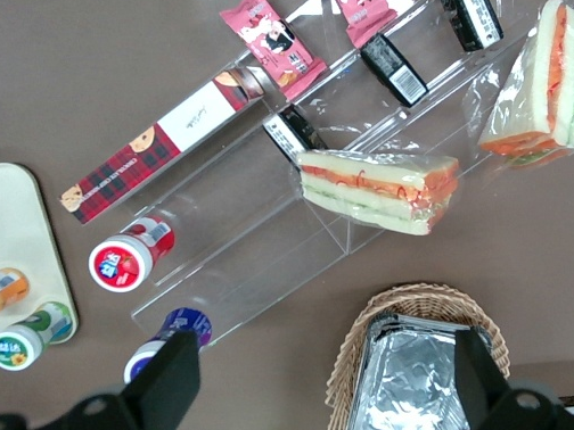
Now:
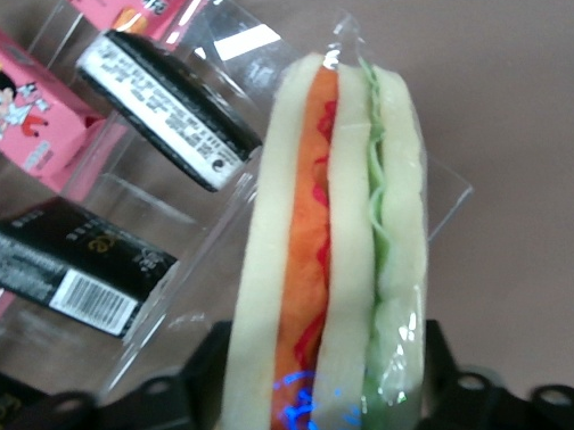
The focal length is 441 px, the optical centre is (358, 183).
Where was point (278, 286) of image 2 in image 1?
[547, 68]
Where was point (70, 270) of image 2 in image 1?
[403, 65]
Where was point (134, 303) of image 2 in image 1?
[424, 90]
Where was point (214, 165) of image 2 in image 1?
[487, 36]
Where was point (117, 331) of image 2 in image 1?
[412, 102]
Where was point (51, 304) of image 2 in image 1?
[390, 78]
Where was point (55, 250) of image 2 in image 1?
[399, 54]
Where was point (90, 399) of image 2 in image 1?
on the gripper
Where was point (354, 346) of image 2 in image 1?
[571, 92]
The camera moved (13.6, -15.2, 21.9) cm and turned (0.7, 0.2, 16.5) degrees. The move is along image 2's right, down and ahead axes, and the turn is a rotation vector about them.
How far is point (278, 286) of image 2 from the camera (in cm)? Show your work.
In image 1: (547, 68)
Lens distortion: small
Corrected for the turn = (547, 68) rotated by (-0.7, -0.2, -16.5) degrees = (505, 25)
Disparity in y = 25 - 286 = -261 px
Pixels from centre = 25 - 183 = -158 px
Depth = (focal length * move down - pixels from centre * move ahead) / disparity = (441 * (-15.2) - (-158) * 21.9) / (-261) = (-6703.2 - (-3460.2)) / (-261) = -3243 / (-261) = 12.4 cm
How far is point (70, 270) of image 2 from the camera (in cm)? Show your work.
In image 1: (403, 65)
Lens distortion: small
Corrected for the turn = (403, 65) rotated by (-0.7, -0.2, -16.5) degrees = (367, 63)
Disparity in x = 367 - 70 = 297 px
Pixels from centre = 367 - 358 = 9 px
Depth = (focal length * move right - pixels from centre * move ahead) / disparity = (441 * 13.6 - 9 * 21.9) / 297 = (5997.6 - 197.1) / 297 = 5800.5 / 297 = 19.5 cm
